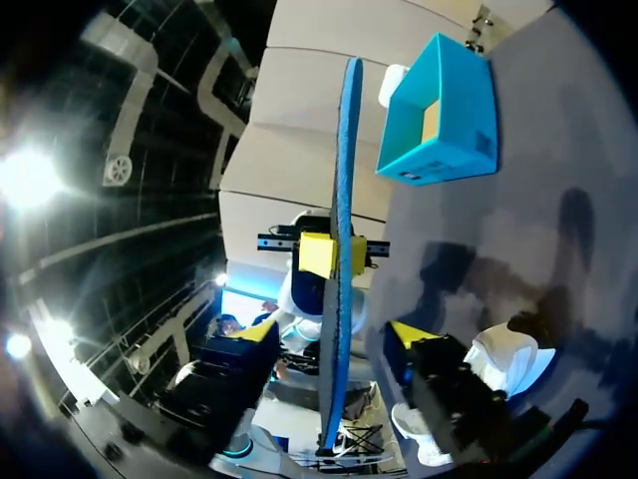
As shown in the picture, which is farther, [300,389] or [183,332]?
[183,332]

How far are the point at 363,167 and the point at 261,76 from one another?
1.299 m

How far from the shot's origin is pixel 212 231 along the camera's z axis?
496.8 cm

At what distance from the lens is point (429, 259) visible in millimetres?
486

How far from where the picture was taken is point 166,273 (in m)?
3.647

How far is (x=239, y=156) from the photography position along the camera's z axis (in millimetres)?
1555

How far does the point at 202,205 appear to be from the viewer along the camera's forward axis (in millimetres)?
4424

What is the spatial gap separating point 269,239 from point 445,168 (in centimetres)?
36.9

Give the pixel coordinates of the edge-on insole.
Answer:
(344, 180)

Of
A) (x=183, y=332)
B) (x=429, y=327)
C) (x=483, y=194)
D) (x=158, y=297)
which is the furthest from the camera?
(x=183, y=332)

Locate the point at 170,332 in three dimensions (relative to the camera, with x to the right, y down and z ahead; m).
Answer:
(-4.039, 2.170, 3.742)

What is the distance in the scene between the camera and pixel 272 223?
1.670 m

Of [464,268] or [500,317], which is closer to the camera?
[500,317]

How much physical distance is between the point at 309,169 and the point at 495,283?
1595 mm

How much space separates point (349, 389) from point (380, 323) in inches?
83.30

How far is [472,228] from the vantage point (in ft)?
1.122

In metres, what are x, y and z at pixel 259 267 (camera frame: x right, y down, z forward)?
(-0.740, 0.224, 2.025)

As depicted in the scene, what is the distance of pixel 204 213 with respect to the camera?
180.25 inches
